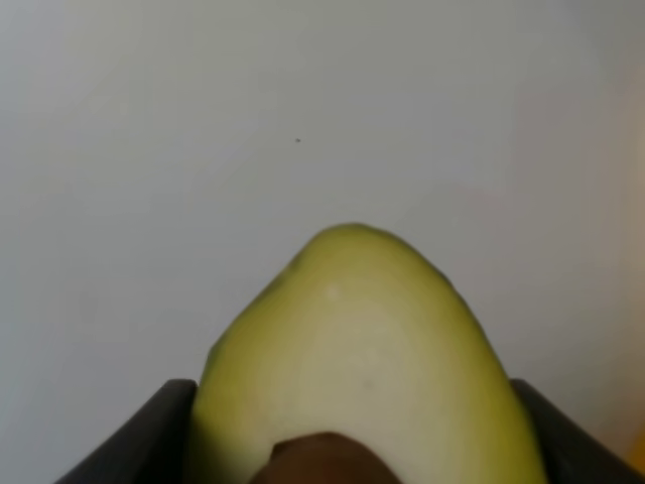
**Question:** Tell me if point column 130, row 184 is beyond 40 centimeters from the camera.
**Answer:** No.

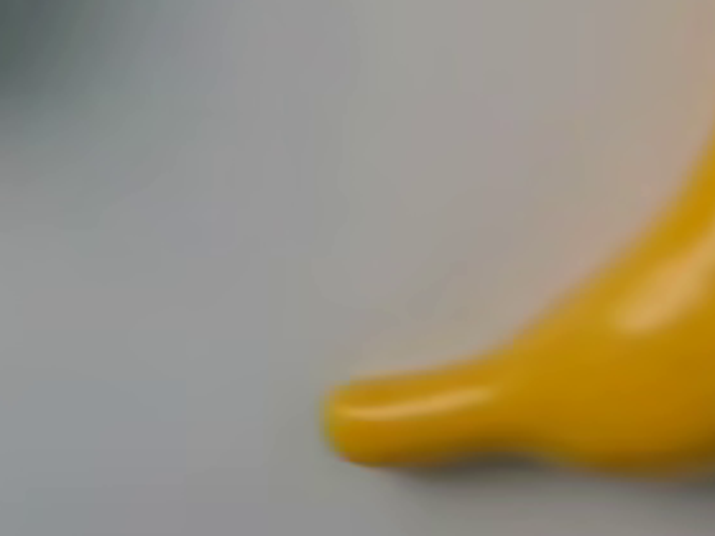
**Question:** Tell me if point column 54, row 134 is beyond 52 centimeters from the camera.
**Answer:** No.

